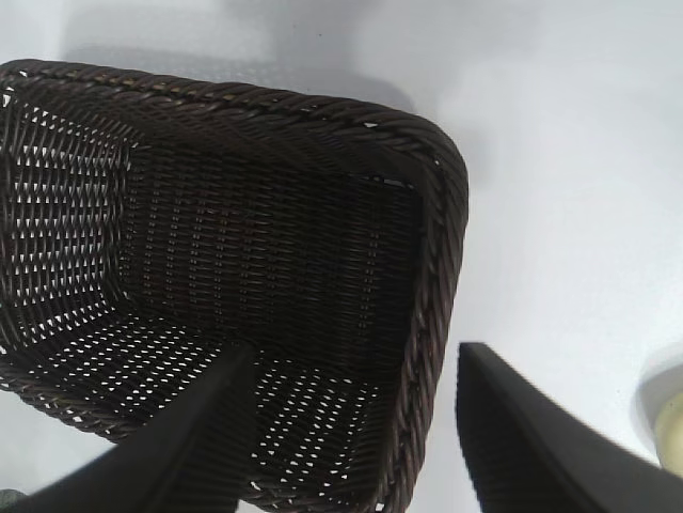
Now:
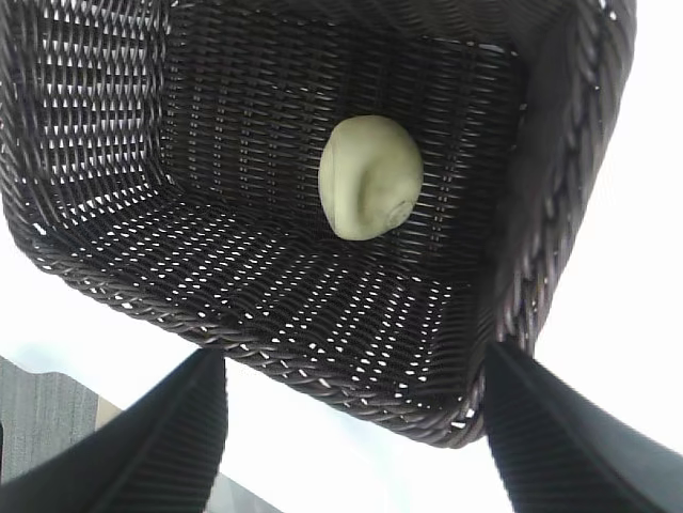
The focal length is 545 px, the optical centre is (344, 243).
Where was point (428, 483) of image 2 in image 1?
out of view
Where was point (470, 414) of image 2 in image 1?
[379, 507]
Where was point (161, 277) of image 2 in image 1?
[111, 390]
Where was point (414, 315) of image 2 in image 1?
[342, 416]
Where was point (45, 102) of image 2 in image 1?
[13, 234]
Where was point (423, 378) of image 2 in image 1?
[344, 476]
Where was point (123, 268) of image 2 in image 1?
[76, 383]
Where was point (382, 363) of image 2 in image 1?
[310, 464]
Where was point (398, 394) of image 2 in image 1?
[321, 493]
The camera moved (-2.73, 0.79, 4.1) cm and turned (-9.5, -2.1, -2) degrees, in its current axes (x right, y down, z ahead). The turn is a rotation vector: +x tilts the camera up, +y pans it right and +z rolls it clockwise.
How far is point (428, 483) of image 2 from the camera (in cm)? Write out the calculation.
In image 1: out of view, so can't triangulate
Estimated depth ≈ 34.1 cm
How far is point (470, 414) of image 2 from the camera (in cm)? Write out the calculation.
In image 1: (379, 507)
Lens distortion: small
Corrected for the turn = (379, 507) rotated by (9.5, 2.1, 2) degrees = (389, 405)
Disparity in x = 389 - 470 = -81 px
Pixels from centre = 389 - 344 = 45 px
Depth = (focal length * move right - pixels from centre * move ahead) / disparity = (545 * (-2.73) - 45 * 4.1) / (-81) = (-1487.85 - 184.5) / (-81) = -1672.35 / (-81) = 20.6 cm
